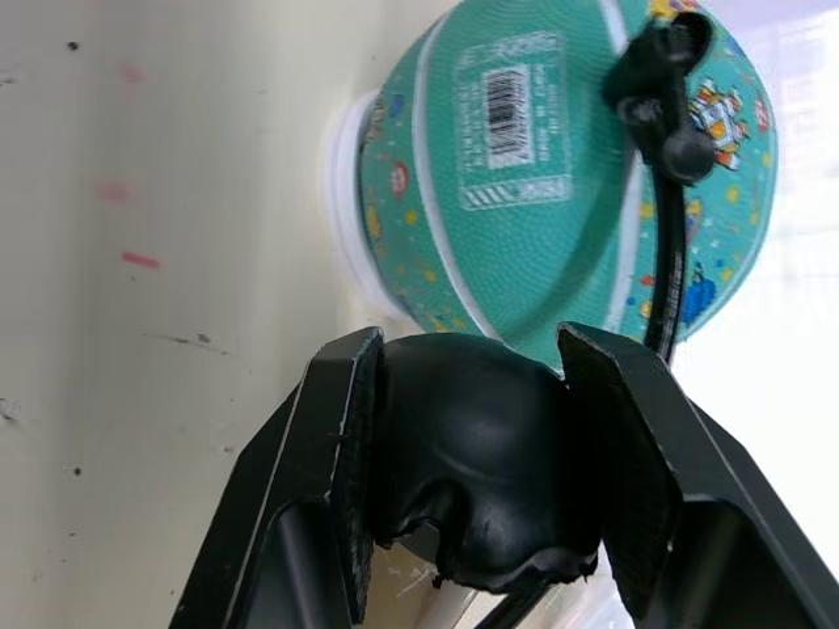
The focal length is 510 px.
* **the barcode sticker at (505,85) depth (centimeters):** 16.2
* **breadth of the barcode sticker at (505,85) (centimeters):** 1.4
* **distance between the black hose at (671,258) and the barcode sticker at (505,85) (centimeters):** 7.5
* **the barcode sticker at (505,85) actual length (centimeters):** 3.0
